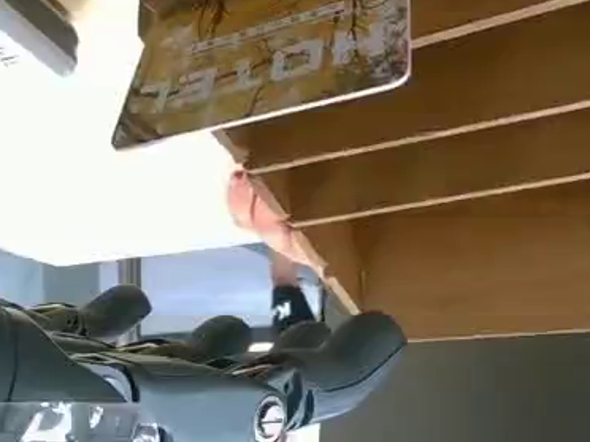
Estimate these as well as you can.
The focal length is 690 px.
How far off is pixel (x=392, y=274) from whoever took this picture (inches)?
Around 9.3 in.

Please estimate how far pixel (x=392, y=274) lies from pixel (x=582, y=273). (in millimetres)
Around 57 mm.

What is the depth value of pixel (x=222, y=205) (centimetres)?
Around 56.2 cm.

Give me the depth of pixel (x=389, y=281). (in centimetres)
Around 23.6 cm.

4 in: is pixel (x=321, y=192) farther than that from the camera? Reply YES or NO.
YES.

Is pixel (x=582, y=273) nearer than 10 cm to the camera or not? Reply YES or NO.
NO.

